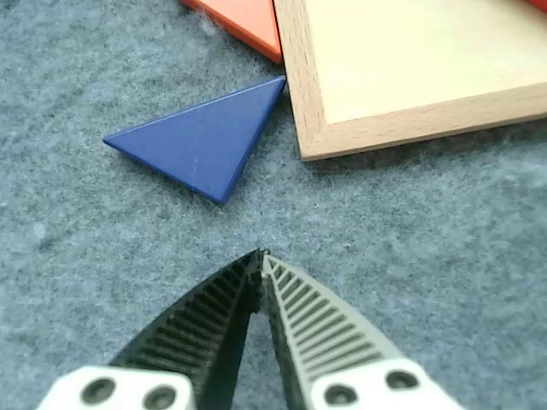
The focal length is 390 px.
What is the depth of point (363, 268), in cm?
13.1
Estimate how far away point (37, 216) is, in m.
0.143
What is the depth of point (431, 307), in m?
0.128
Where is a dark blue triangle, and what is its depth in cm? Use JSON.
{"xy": [205, 145], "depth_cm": 12.8}
